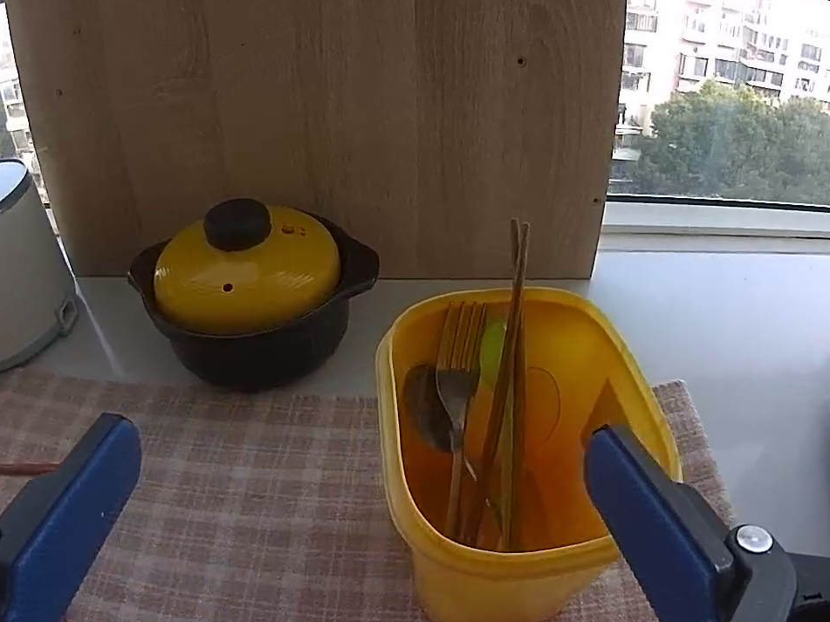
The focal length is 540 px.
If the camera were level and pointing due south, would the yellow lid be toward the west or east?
East.

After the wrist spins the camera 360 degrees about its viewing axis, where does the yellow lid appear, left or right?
Left.

